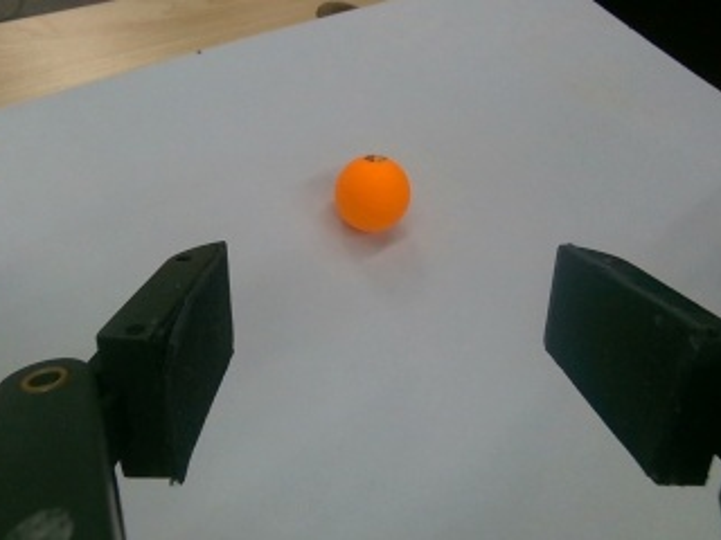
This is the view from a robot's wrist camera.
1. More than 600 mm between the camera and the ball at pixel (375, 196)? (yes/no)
No
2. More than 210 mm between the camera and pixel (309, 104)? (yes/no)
Yes
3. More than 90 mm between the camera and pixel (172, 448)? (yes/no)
No
